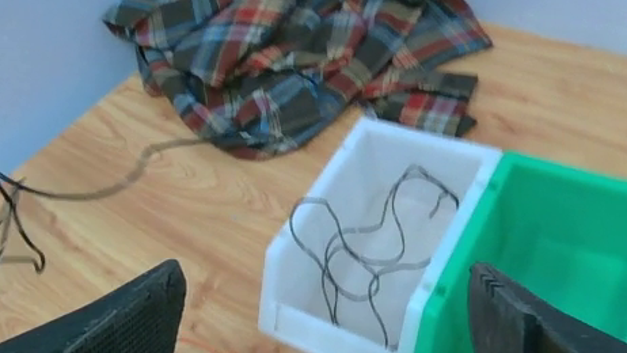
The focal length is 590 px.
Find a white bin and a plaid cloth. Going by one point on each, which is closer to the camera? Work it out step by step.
White bin: at (386, 148), depth ≈ 47.0 cm
Plaid cloth: at (269, 48), depth ≈ 63.6 cm
Compare the depths: 47.0 < 63.6
Answer: white bin
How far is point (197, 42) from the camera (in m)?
0.649
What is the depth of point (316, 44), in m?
0.632
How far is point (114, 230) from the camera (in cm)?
56.6
